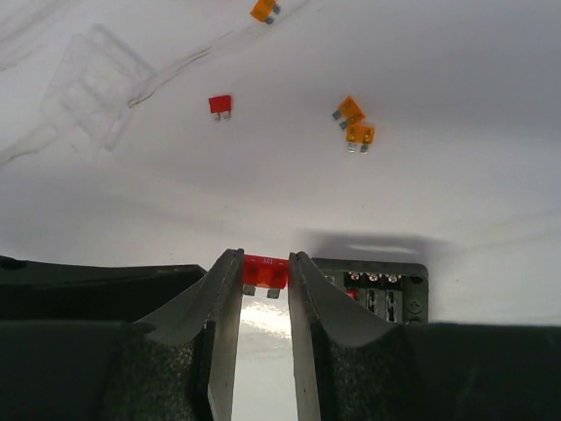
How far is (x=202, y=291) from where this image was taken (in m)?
0.098

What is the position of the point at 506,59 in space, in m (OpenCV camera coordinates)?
(0.139, -0.093, 0.236)

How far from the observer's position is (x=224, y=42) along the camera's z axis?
0.304 metres

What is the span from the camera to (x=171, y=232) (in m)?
0.340

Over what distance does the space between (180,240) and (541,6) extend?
11.98 inches

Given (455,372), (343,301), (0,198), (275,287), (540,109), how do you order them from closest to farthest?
(455,372)
(343,301)
(275,287)
(540,109)
(0,198)

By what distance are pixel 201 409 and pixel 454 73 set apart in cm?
25.4

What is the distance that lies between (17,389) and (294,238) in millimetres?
270

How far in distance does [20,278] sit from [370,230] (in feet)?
0.691

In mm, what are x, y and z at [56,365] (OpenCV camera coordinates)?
(-18, 13, 31)

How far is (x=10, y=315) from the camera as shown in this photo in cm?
14.5

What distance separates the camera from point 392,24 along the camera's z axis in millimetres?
258

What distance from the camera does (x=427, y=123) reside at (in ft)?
0.839

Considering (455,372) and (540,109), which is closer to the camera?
(455,372)

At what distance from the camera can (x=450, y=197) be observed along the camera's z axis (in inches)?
10.03

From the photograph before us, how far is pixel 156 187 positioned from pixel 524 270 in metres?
0.289

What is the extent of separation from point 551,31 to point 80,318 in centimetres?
29.4

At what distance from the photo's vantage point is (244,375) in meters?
0.325

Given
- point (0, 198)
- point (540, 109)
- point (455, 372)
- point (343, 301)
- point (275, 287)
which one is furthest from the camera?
point (0, 198)

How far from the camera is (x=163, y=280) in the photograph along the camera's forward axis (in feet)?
0.535

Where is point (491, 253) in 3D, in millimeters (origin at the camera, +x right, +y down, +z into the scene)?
(136, 28, 249)

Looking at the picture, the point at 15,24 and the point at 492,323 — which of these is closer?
the point at 492,323

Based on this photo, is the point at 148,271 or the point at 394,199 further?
the point at 394,199
